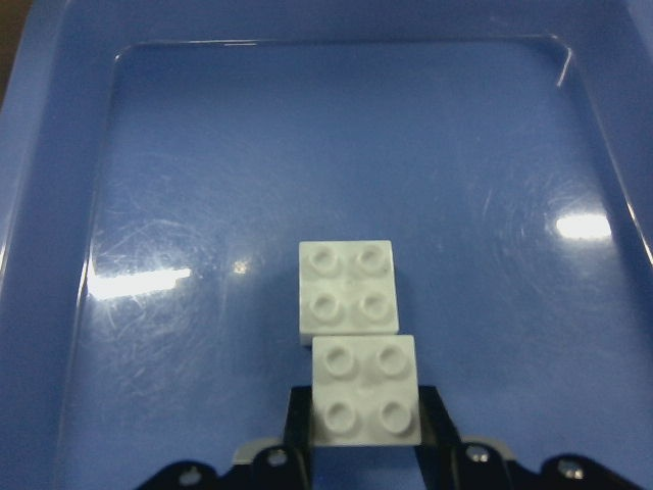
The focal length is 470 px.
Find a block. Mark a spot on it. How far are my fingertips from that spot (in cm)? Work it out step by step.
Where the fingertips would meet: pixel (363, 416), depth ≈ 16.0 cm
Block: pixel (365, 398), depth ≈ 14.2 cm
Forward = object depth − fingertip depth = 14.2 − 16.0 = -1.8 cm
Right of the fingertips ≈ -0.1 cm
Down from the fingertips ≈ -1.2 cm
Straight-line distance = √(forward² + right² + down²) = √((-1.8)² + (-0.1)² + (-1.2)²) = 2.2 cm
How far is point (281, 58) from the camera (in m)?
0.222
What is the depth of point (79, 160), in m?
0.187
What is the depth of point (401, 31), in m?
0.227
